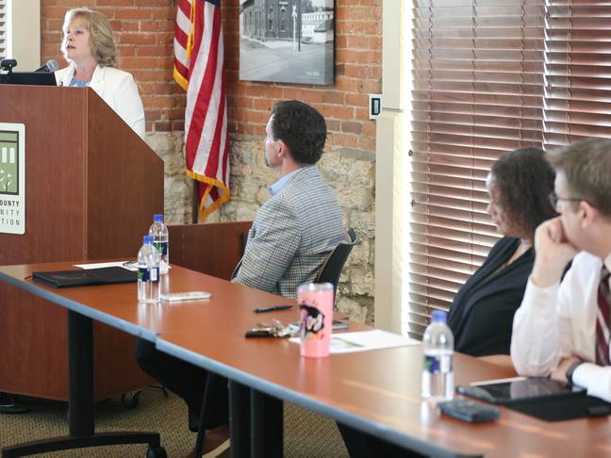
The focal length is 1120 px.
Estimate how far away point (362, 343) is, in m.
3.068
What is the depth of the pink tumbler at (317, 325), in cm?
281.1
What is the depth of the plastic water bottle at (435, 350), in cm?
249.8
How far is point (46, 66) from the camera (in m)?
4.902
